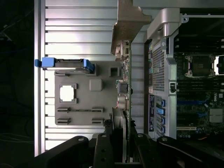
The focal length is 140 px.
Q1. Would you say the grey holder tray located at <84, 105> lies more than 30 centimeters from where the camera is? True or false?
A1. true

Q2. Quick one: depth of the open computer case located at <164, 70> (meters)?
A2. about 0.311 meters

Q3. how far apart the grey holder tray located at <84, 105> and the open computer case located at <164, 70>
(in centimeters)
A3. about 27.2 centimeters

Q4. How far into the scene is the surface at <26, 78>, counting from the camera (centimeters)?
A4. about 128.8 centimeters

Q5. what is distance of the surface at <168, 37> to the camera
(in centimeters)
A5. about 30.4 centimeters

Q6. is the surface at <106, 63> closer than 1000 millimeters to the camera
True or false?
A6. true

